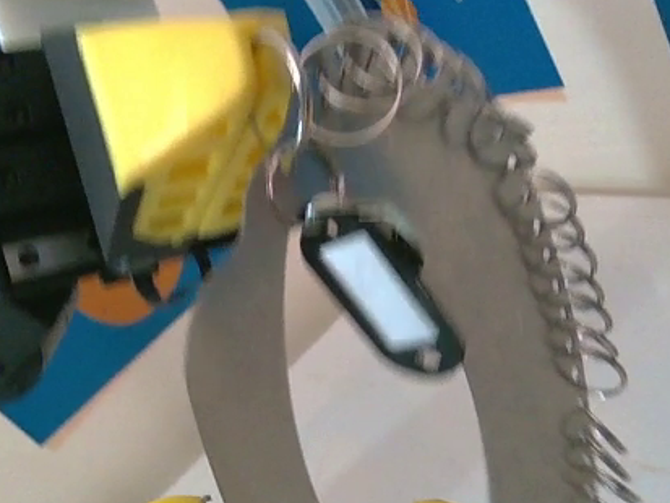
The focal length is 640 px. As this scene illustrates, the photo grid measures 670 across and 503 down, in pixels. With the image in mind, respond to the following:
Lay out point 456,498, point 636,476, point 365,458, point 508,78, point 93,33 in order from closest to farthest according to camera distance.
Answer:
point 93,33 → point 636,476 → point 456,498 → point 365,458 → point 508,78

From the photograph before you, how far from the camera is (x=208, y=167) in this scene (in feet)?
0.466

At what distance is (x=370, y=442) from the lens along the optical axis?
24.36 inches

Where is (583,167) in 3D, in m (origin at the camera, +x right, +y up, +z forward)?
(0.283, 0.094, 0.752)

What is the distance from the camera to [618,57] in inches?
24.46

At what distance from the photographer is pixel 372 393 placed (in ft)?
2.226

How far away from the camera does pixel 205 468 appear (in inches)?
29.10

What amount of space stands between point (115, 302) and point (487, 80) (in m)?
0.514

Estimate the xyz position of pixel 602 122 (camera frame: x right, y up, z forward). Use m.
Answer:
(0.277, 0.133, 0.687)

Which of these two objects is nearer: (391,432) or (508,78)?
(391,432)

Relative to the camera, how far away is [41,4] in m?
0.181

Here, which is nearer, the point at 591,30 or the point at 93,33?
the point at 93,33

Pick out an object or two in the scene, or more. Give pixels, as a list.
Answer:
- key [382,292]

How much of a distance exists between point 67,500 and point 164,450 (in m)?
0.132

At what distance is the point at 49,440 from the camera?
2.396ft

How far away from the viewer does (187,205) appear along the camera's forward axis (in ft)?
0.505

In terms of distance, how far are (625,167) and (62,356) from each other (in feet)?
2.191
